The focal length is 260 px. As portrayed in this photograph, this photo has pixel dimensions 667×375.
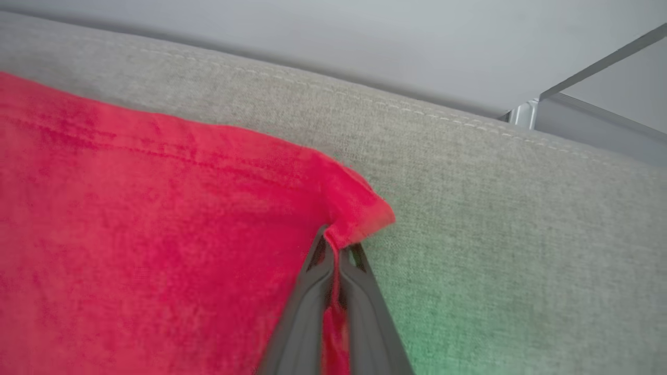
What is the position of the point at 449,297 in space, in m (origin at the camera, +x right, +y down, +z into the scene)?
(0.046, 0.043, 0.100)

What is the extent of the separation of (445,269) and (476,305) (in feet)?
0.066

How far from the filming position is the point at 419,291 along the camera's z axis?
0.098 metres

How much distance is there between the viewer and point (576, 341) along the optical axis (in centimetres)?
10.2

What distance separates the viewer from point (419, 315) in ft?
0.322

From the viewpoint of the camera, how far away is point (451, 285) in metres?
0.099

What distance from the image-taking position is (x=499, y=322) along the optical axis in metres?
0.101

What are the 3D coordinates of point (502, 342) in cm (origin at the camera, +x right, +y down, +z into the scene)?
(6.7, 6.2, 9.9)

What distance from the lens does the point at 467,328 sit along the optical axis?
99 millimetres

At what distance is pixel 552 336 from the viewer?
10.2 cm

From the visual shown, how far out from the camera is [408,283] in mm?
97

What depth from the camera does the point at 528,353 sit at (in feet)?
0.332

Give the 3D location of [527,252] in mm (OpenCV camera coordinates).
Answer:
(87, 29, 112)
